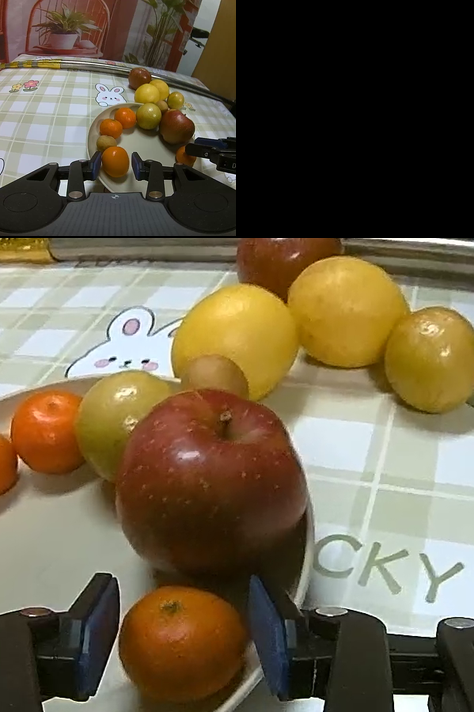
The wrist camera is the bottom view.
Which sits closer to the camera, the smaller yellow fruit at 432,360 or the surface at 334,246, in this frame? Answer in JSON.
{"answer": "smaller yellow fruit at 432,360"}
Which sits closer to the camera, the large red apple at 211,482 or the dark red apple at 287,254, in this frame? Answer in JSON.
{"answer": "large red apple"}
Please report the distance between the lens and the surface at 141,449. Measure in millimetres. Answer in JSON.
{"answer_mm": 182}
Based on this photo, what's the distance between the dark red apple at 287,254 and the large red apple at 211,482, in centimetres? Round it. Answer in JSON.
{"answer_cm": 18}
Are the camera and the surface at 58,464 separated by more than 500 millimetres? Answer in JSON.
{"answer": false}
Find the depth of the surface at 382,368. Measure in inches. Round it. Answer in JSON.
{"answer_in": 12}
